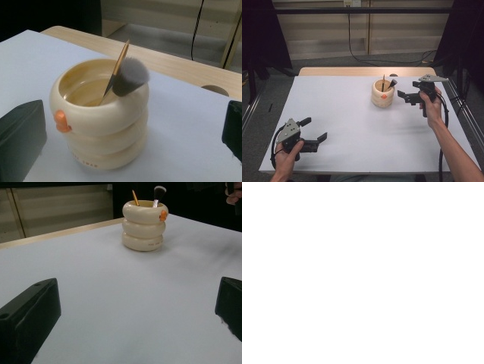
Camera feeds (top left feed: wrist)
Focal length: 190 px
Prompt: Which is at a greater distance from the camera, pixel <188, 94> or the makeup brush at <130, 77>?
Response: Pixel <188, 94>

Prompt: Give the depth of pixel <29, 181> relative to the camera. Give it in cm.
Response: 21.2 cm

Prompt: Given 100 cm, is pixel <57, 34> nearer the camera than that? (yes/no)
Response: Yes

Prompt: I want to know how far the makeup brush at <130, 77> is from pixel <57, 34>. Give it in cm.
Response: 50.6 cm

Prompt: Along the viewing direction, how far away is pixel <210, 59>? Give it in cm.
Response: 153.0 cm

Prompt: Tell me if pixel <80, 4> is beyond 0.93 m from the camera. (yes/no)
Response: Yes

